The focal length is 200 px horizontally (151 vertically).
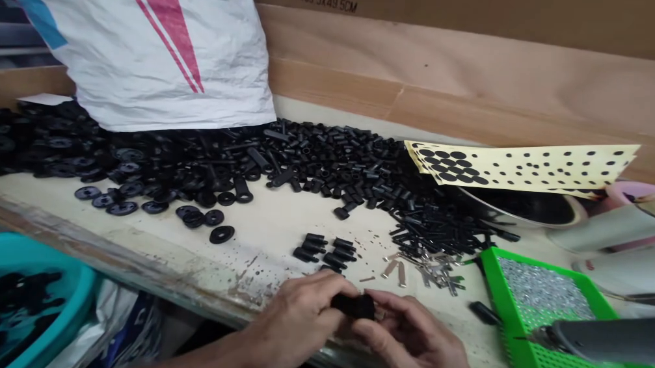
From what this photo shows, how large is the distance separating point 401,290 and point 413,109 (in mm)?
518

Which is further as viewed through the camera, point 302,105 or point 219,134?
point 302,105

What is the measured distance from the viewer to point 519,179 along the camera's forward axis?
0.493 m

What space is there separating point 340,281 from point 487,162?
0.508m

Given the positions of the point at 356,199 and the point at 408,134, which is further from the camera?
the point at 408,134

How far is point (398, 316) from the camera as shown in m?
0.217

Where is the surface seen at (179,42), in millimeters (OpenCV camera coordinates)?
(-235, -299, 294)

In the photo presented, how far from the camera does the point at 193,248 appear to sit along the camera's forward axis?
0.292 m

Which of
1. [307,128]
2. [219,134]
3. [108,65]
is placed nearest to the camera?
[108,65]

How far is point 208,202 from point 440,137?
1.973ft

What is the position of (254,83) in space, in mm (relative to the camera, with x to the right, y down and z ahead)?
(-162, -293, 425)

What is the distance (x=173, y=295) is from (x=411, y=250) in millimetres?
357

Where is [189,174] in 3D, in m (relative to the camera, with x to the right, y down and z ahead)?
(-0.263, -0.023, 0.364)

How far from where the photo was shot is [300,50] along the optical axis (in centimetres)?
48.3

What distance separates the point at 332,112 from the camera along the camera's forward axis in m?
0.589

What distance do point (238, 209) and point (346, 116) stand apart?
17.68 inches

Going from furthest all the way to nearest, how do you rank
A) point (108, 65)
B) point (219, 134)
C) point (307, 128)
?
1. point (307, 128)
2. point (219, 134)
3. point (108, 65)

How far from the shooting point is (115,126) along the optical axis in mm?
338

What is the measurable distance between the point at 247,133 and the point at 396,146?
39.6 centimetres

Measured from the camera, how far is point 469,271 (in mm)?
365

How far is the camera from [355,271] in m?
0.319

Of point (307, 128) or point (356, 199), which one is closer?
point (356, 199)

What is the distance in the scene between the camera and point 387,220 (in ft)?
1.376
